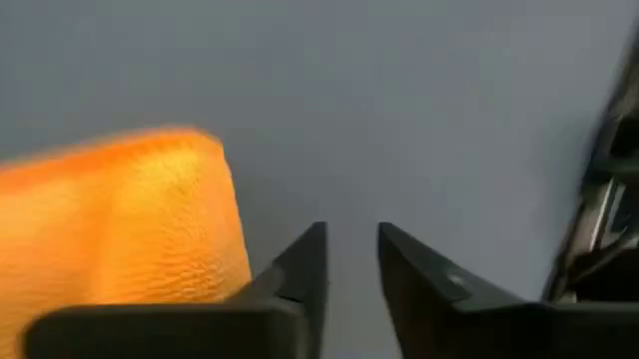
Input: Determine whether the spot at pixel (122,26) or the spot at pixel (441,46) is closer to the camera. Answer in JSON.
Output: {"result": "spot at pixel (122,26)"}
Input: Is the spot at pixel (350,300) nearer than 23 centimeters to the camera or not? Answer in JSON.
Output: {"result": true}
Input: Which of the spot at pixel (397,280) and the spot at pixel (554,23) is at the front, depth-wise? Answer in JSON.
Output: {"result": "spot at pixel (397,280)"}
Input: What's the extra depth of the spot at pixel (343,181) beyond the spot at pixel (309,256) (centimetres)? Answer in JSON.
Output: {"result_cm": 8.2}
